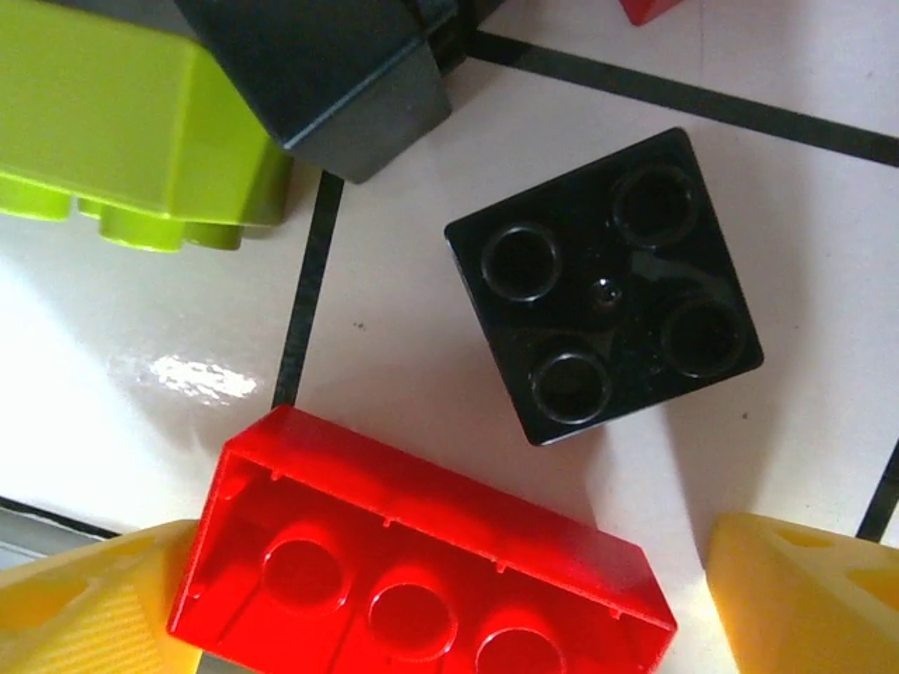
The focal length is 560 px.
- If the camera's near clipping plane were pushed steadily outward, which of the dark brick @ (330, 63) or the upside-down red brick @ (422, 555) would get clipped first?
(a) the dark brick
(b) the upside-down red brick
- (a) the dark brick
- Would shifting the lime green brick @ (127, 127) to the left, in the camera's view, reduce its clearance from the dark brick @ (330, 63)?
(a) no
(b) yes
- (a) no
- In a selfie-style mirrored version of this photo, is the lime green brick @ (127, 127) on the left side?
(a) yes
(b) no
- (b) no
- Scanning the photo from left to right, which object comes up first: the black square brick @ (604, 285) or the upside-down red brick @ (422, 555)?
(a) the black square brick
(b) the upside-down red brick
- (b) the upside-down red brick
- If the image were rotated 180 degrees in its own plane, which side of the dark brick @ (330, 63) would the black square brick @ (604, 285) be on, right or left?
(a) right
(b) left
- (b) left
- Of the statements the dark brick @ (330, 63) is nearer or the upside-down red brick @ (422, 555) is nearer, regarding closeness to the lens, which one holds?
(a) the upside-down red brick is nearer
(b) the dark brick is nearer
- (b) the dark brick is nearer
